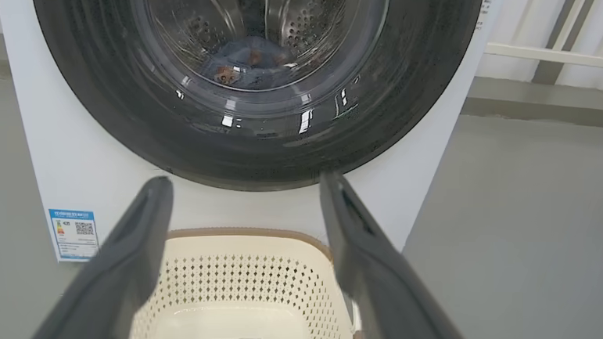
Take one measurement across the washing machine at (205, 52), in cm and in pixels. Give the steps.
True size ≈ 58.2 cm
Edge pixels: (8, 52), (481, 52)
Apparent size = 481 - 8 = 473 px
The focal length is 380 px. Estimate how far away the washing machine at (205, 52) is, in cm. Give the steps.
Distance = focal length * true size / apparent size = 380 * 58.2 / 473 = 46.8 cm
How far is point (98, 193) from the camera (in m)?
0.552
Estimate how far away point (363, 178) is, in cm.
56.3
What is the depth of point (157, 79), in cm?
47.5
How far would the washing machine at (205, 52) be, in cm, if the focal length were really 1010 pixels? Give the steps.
Distance = focal length * true size / apparent size = 1010 * 58.2 / 473 = 124.3 cm
